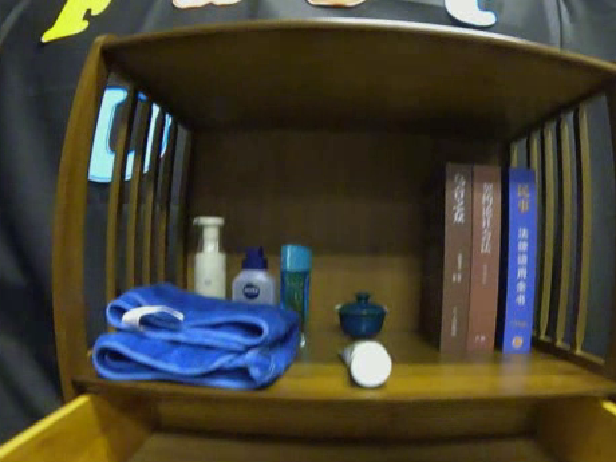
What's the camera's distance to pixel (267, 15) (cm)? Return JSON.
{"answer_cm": 112.7}
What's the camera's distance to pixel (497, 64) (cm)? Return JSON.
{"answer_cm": 40.8}
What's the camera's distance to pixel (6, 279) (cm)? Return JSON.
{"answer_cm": 102.0}
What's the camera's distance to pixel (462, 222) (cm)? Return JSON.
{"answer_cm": 52.5}
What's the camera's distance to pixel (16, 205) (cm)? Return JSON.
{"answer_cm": 104.1}
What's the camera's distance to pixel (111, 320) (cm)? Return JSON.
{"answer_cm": 38.2}
